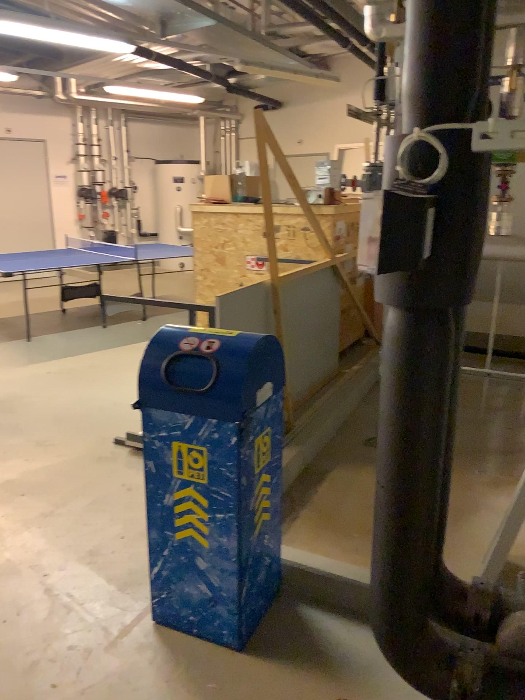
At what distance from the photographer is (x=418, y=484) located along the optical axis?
1366 millimetres

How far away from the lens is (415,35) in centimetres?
110

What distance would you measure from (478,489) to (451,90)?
2.36 m

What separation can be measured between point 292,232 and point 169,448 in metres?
2.87

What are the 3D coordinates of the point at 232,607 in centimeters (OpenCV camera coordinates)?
(-10, 90, 198)

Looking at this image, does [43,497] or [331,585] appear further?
[43,497]

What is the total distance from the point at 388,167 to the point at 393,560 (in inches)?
36.3

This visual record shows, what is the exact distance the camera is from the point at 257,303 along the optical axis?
3.55 meters

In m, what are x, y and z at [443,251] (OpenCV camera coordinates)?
(0.38, -0.19, 1.22)

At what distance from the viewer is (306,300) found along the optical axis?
418 cm

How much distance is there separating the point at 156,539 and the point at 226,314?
1600 mm

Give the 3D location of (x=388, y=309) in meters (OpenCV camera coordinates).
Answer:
(0.28, -0.07, 1.27)

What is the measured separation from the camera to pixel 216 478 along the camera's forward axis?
184cm

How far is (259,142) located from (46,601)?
8.38 ft

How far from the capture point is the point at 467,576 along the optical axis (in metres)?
2.19

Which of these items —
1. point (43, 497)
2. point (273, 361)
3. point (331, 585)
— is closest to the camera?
point (273, 361)

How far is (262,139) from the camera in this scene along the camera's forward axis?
3340mm

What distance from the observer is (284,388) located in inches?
166

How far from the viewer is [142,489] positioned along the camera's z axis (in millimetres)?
2912

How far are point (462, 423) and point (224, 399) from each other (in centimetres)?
254

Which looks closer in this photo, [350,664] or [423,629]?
[423,629]

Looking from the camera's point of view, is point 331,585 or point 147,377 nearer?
point 147,377

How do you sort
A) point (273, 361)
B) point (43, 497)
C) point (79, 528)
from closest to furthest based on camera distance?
point (273, 361) < point (79, 528) < point (43, 497)
